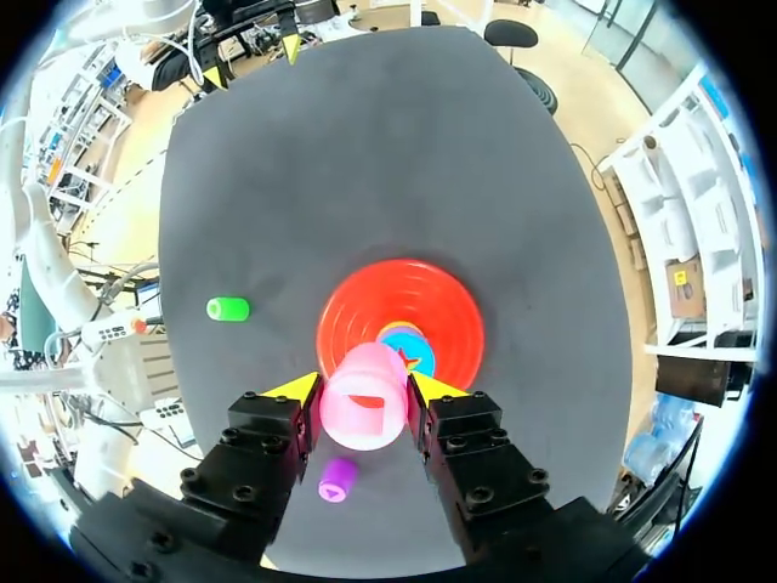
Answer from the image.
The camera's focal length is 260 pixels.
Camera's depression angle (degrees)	84 degrees
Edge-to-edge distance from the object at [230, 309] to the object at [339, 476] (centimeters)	19.5 cm
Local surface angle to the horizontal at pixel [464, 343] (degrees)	2 degrees
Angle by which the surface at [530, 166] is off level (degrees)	0 degrees
